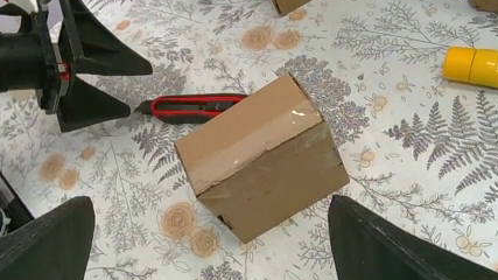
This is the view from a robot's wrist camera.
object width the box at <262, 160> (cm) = 10.8
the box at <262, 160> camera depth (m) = 0.336
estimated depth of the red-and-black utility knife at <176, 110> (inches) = 20.3
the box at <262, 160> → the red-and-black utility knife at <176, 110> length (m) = 0.202
